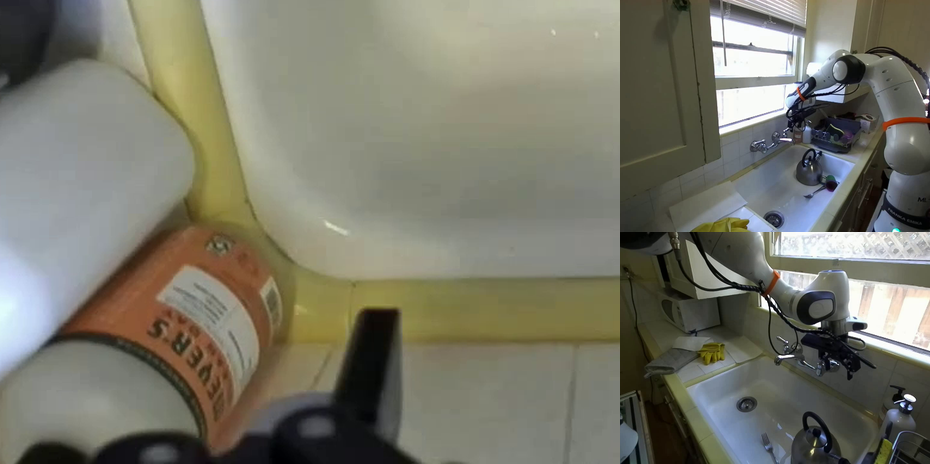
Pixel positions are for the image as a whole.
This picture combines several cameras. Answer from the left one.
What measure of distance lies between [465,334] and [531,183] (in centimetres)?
8.0

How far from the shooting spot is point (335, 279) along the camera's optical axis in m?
0.406

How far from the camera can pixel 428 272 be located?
391 mm

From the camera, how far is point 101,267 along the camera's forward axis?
0.313 metres

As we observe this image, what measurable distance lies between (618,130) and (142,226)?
231 mm

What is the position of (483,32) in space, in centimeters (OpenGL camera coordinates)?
(9.7, 11.2, -48.5)

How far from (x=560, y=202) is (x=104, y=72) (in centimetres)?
19.6

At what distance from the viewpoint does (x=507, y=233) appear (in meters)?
0.378

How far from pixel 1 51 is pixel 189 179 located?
82 mm

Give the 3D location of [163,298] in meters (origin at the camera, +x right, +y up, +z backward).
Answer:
(-0.051, -0.024, -0.326)

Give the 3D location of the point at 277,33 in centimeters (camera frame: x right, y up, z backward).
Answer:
(-1.3, 8.7, -39.3)

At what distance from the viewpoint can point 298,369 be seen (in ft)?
1.265

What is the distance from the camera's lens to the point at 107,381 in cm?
29.5

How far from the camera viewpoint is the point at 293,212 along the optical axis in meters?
0.401

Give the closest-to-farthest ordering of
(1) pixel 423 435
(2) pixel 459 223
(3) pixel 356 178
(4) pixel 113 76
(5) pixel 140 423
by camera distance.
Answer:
(5) pixel 140 423, (1) pixel 423 435, (4) pixel 113 76, (2) pixel 459 223, (3) pixel 356 178

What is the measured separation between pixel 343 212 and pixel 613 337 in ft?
0.437

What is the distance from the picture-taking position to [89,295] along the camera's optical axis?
31.0cm

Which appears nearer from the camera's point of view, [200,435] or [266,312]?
[200,435]

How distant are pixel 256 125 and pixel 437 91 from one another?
0.134 meters

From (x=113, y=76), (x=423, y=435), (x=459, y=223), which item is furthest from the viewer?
(x=459, y=223)

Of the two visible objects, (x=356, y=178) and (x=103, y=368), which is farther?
(x=356, y=178)

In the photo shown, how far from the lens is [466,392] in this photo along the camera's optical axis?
13.55 inches

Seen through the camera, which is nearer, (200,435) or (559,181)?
(200,435)
